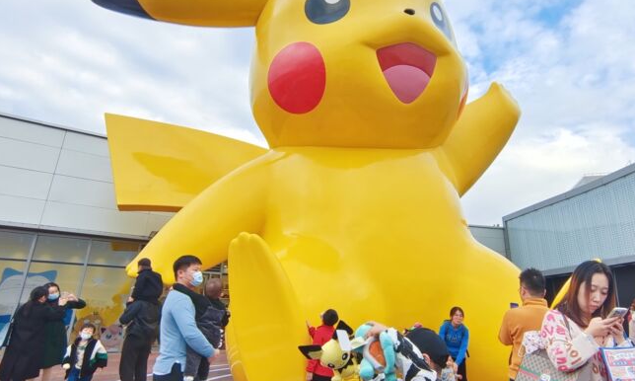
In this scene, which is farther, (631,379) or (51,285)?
(51,285)

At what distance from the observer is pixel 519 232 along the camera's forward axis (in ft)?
50.3

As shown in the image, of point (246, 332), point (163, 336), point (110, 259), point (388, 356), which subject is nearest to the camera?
point (388, 356)

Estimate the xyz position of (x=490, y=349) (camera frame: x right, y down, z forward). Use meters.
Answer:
(1.72, 1.58, 4.04)

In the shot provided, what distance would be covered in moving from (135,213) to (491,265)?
7929 mm

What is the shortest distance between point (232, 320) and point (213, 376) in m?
3.58

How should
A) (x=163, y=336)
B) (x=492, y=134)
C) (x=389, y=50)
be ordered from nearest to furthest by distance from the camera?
(x=163, y=336), (x=389, y=50), (x=492, y=134)

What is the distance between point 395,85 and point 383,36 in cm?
49

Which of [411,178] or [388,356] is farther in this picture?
[411,178]

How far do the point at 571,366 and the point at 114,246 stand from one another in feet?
31.6

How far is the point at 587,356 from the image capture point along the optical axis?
1.53 meters

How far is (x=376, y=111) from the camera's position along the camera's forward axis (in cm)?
417

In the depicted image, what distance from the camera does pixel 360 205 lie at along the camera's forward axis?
4.05m

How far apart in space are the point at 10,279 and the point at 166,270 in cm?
663

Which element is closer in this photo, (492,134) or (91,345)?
(91,345)

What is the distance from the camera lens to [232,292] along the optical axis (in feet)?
11.0

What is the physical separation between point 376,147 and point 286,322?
2.13 metres

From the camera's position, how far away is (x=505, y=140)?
18.4 ft

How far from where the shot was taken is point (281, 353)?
10.6ft

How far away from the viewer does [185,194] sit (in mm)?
5312

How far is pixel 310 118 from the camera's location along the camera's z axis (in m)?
4.31

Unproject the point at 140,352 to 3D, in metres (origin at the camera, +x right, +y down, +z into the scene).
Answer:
(-1.71, 1.57, 4.18)

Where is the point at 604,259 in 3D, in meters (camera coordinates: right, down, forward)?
(7.93, 1.89, 11.00)
